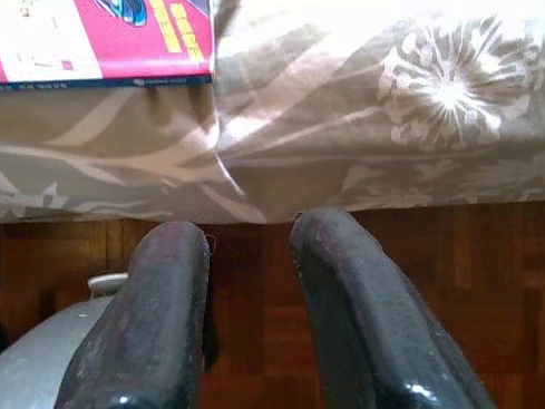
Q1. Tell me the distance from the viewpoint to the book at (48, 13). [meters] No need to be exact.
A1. Looks like 0.19 m.

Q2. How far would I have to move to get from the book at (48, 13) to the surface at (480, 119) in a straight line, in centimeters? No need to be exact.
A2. Best guess: 22 cm.

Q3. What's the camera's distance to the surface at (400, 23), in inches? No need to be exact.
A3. It's roughly 9 in from the lens.

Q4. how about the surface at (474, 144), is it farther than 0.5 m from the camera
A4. no

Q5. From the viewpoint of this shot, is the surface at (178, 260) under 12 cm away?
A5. yes

